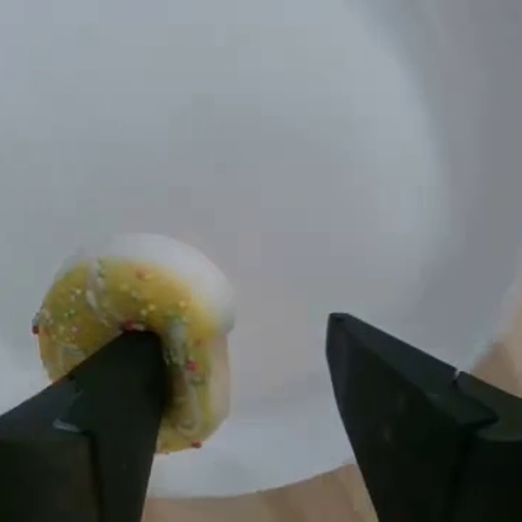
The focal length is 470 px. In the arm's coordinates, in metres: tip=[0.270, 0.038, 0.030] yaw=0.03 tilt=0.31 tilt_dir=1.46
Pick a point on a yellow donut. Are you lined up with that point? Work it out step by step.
Yellow donut: at (137, 295)
Where the gripper would land: (241, 313)
Offset right in the image ≈ -0.026 m
Offset up in the image ≈ 0.013 m
Image right, in the arm's axes = (cos(yaw), sin(yaw)) = (cos(0.03), sin(0.03)) = (1.000, 0.030)
Image up, in the arm's axes = (-sin(yaw), cos(yaw)) = (-0.030, 1.000)
Move = offset right · image right + offset up · image up = -0.026 · (1.000, 0.030) + 0.013 · (-0.030, 1.000) = (-0.026, 0.012) m
Goal = tip + move = (0.270, 0.038) + (-0.026, 0.012) = (0.244, 0.050) m
Distance to move = √((-0.026)² + 0.012²) = 0.029 m
Lined up (within 0.02 m)? 0.029 ≥ 0.02, so no
